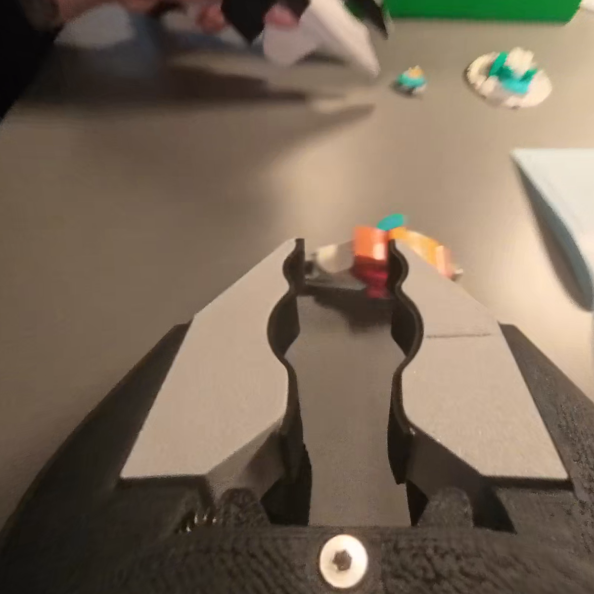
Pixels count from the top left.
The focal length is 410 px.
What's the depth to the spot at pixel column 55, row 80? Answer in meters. 0.277 meters.
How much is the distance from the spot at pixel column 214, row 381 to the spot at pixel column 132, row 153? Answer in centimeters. 20.3 centimeters.
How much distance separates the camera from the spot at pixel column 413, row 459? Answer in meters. 0.071 meters.
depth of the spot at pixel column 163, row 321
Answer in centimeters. 18.8 centimeters.
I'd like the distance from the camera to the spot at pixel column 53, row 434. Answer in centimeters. 16.4 centimeters.
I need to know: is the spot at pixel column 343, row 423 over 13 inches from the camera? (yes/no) No.
